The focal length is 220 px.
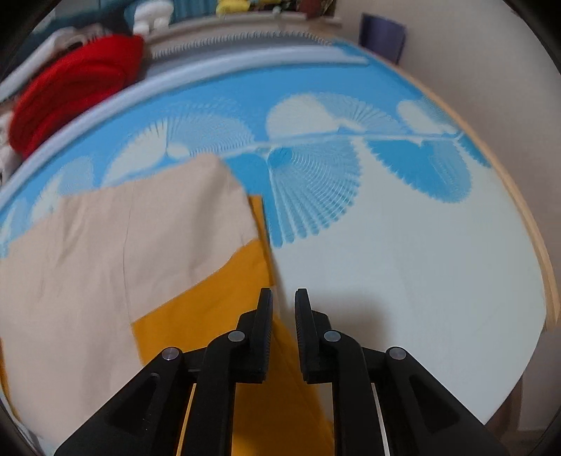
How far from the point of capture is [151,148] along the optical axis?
292 mm

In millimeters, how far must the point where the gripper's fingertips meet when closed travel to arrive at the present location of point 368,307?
112

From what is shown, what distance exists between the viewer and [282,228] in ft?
0.75

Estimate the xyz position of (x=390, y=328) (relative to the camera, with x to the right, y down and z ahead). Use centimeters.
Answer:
(11.0, 9.1, 18.4)

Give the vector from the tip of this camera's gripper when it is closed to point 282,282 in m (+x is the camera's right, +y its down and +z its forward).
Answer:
(0.000, 0.006, 0.074)

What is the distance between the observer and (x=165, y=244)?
0.18 metres

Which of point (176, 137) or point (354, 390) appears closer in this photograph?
point (354, 390)

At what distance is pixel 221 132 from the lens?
0.31 m

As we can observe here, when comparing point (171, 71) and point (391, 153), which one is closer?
point (391, 153)

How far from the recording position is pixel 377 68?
1.627 ft

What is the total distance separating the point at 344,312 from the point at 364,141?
0.864 feet

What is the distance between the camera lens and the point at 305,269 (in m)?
0.21

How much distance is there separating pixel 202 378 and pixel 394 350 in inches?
2.68

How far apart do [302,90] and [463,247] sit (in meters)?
0.42

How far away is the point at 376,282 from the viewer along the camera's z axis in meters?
0.21

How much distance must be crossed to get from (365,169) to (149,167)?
31.6 cm

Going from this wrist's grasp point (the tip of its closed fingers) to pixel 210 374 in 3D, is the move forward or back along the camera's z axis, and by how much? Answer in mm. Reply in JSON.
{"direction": "back", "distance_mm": 73}

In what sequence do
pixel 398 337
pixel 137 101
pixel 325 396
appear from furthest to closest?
pixel 137 101 > pixel 398 337 > pixel 325 396

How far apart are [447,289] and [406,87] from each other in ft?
1.89

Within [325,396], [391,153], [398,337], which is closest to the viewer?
[325,396]

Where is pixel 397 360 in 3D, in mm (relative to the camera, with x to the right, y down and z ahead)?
(42, 44, 60)

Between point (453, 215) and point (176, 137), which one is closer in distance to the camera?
point (453, 215)

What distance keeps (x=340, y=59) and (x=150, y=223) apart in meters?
0.72

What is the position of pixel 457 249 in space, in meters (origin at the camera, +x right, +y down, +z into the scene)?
(0.243, 0.016, 0.224)

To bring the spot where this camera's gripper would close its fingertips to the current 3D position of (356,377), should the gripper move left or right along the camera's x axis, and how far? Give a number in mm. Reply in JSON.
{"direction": "right", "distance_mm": 22}

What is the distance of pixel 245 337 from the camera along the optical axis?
76 mm

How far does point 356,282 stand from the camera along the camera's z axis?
205 mm
